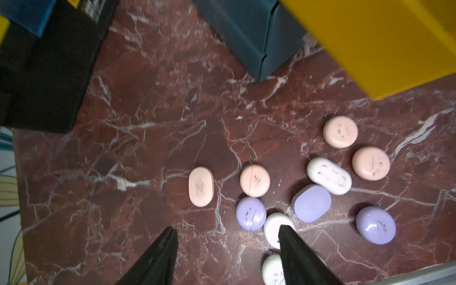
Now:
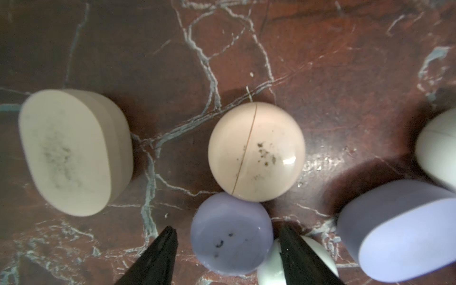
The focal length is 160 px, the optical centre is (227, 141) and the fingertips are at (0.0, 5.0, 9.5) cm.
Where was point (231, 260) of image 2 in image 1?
[252, 219]
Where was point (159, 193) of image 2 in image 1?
[222, 202]
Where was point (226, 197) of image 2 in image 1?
[247, 197]
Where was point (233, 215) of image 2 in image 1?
[250, 202]
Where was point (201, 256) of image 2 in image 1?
[241, 221]
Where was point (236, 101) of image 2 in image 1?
[246, 165]
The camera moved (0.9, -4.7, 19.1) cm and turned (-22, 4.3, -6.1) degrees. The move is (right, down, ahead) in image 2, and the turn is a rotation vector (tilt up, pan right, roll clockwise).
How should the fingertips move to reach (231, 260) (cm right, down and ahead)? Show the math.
Match in image 1: (252, 219)
Lens distortion: small
Corrected for the turn = (252, 219) rotated by (22, -4.3, 6.1) degrees = (233, 153)
Parallax in y = 153 − 260 = -107 px
Pixels from centre = 153 − 141 = 12 px
Depth = (focal length × move down − pixels from centre × move ahead) ÷ parallax = (160 × (-4.7) − 12 × 19.1) ÷ (-107) = (-752 − 229.2) ÷ (-107) = -981.2 ÷ (-107) = 9.2 cm
Right of the camera ≈ 0.2 cm
Down from the camera ≈ 6.4 cm
From the fingertips = (right, down, depth) − fingertips = (0.2, 6.4, 9.2) − (0.0, 5.0, 9.5) = (0.2, 1.4, -0.3) cm
Would closing now pinch that exact spot? maybe
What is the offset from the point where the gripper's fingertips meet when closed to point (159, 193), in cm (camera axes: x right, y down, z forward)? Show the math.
Match in image 1: (222, 202)
Lens distortion: small, but non-square pixels can throw off triangulation
Estimated depth ≈ 10.6 cm
Right of the camera ≈ -4.5 cm
Down from the camera ≈ 3.2 cm
From the fingertips = (right, down, depth) − fingertips = (-4.5, 3.2, 10.6) − (0.0, 5.0, 9.5) = (-4.5, -1.8, 1.1) cm
Would closing now pinch that exact spot? no
